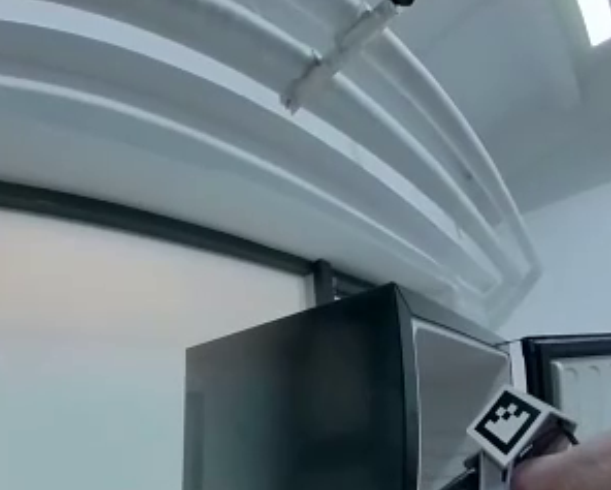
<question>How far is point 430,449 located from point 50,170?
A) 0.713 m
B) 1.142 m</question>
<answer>B</answer>
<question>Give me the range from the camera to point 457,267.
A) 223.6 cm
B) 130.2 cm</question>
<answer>A</answer>
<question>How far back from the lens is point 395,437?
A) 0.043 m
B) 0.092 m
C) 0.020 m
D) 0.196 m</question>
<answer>D</answer>
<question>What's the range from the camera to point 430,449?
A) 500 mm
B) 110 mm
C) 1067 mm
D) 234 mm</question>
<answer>A</answer>
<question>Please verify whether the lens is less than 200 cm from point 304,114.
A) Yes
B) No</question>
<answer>A</answer>
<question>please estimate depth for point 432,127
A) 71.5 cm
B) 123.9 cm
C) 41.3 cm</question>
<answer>B</answer>
